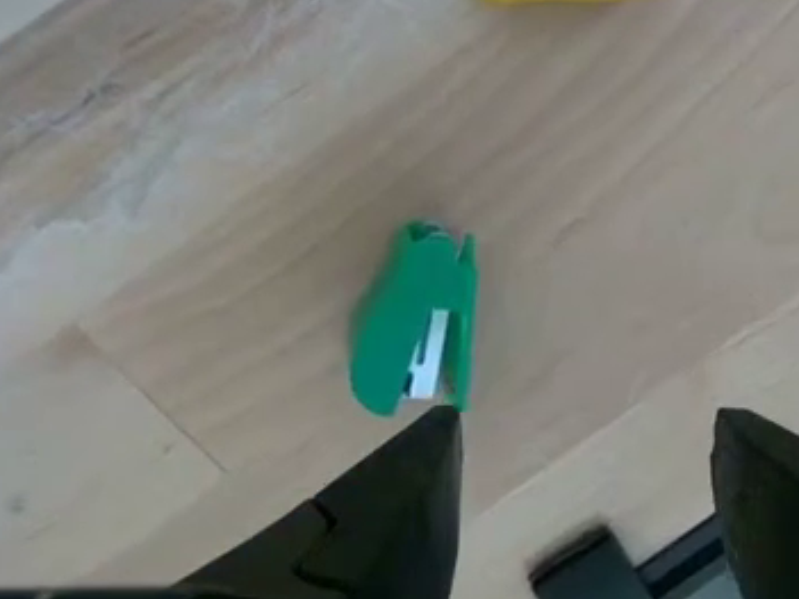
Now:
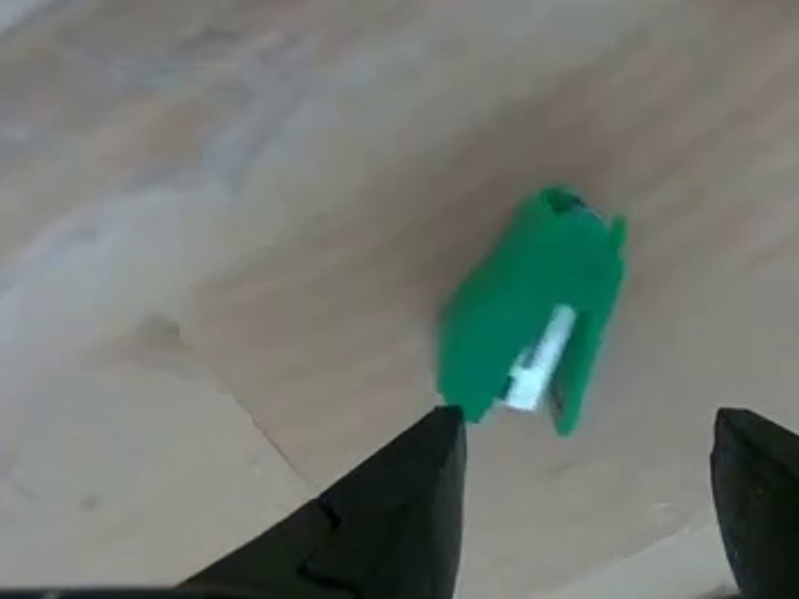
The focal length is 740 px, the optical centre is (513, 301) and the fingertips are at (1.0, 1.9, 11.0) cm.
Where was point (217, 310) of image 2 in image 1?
[123, 318]
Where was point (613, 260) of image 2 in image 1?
[469, 269]
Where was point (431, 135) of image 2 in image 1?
[293, 156]
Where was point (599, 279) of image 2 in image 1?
[461, 284]
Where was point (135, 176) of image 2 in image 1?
[44, 210]
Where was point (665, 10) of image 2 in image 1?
[465, 47]
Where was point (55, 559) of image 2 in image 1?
out of view
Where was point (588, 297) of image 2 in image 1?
[455, 300]
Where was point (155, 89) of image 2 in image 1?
[58, 137]
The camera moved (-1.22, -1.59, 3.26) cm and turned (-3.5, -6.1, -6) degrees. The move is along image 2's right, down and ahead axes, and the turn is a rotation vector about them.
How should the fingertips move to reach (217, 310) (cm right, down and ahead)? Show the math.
In image 1: (123, 318)
Lens distortion: small
Without the rotation = (123, 318) rotated by (3.5, 6.1, 6) degrees = (221, 238)
Shift in y = 238 - 310 = -72 px
Pixels from centre = 238 - 301 = -63 px
Depth = (focal length · move down - pixels from centre · move ahead) / shift = (740 · (-1.59) - (-63) · 3.26) / (-72) = (-1176.6 - (-205.38)) / (-72) = -971.22 / (-72) = 13.5 cm
Right of the camera = (x - centre x) · depth / focal length = (217 - 513) · 13.5 / 740 = -5.4 cm
Down from the camera = (y - centre y) · depth / focal length = (310 - 301) · 13.5 / 740 = 0.2 cm
From the fingertips = (right, down, depth) - fingertips = (-5.4, 0.2, 13.5) - (1.0, 1.9, 11.0) = (-6.4, -1.7, 2.5) cm
Would the fingertips close on that exact spot? no
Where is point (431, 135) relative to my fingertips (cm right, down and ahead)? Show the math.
In image 1: (293, 156)
Lens distortion: small
Without the rotation = (293, 156) rotated by (3.5, 6.1, 6) degrees = (392, 95)
Shift in y = 95 - 135 = -40 px
Pixels from centre = 95 - 301 = -206 px
Depth = (focal length · move down - pixels from centre · move ahead) / shift = (740 · (-1.59) - (-206) · 3.26) / (-40) = (-1176.6 - (-671.56)) / (-40) = -505.04 / (-40) = 12.6 cm
Right of the camera = (x - centre x) · depth / focal length = (431 - 513) · 12.6 / 740 = -1.4 cm
Down from the camera = (y - centre y) · depth / focal length = (135 - 301) · 12.6 / 740 = -2.8 cm
From the fingertips = (right, down, depth) - fingertips = (-1.4, -2.8, 12.6) - (1.0, 1.9, 11.0) = (-2.4, -4.7, 1.6) cm
Would the fingertips close on that exact spot? no
